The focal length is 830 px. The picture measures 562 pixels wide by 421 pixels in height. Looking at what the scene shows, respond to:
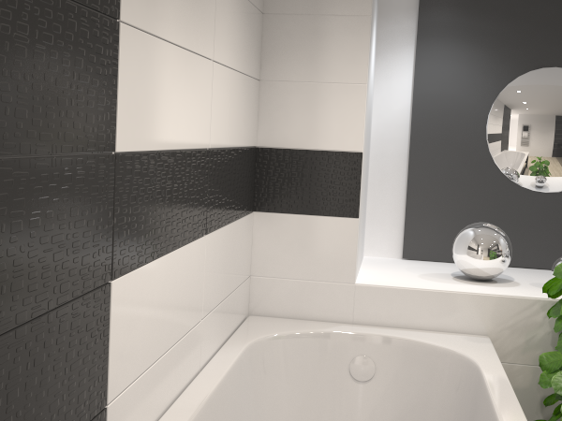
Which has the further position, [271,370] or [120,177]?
[271,370]

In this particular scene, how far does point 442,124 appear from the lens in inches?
166

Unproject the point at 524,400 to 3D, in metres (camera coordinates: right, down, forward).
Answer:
(1.00, 0.79, 3.47)

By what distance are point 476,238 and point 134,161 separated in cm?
215

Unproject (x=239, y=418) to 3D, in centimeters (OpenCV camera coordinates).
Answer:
(-15, 72, 288)

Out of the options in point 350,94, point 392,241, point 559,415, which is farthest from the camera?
point 392,241

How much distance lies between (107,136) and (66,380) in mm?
502

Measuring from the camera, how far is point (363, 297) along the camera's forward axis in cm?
353

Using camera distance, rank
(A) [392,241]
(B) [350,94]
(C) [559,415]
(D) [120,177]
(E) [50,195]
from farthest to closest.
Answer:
(A) [392,241] → (B) [350,94] → (C) [559,415] → (D) [120,177] → (E) [50,195]

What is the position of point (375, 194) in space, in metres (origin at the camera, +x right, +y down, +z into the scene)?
(0.49, -0.09, 4.33)

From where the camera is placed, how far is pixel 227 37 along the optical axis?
281 centimetres

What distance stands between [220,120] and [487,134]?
1.87 m

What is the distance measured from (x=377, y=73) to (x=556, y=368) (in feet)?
5.84

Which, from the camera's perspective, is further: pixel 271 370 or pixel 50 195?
pixel 271 370

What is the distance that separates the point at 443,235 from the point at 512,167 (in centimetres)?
48

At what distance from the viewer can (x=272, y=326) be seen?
3.41 metres

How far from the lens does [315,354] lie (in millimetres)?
3377

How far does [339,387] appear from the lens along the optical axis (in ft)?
11.1

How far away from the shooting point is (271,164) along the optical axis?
11.6ft

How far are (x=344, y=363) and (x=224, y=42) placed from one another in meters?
1.41

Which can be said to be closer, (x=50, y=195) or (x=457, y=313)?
(x=50, y=195)

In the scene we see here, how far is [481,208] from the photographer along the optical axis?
424cm

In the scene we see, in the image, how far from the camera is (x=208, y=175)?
8.76 feet
